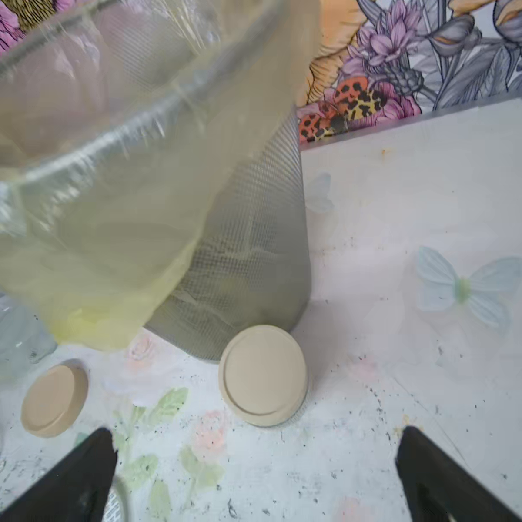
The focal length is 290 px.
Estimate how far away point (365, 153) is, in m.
0.480
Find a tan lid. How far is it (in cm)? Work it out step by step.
Position in the image: (264, 379)
Opposite edges: (219, 381), (307, 370)
Apparent size = sqrt((307 - 219)^2 + (381 - 370)^2) = 89 px
Real size ≈ 8.2 cm
Depth = focal length * real size / apparent size = 290 * 8.2 / 89 = 26.7 cm
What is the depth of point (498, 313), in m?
0.305
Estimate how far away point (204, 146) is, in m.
0.136
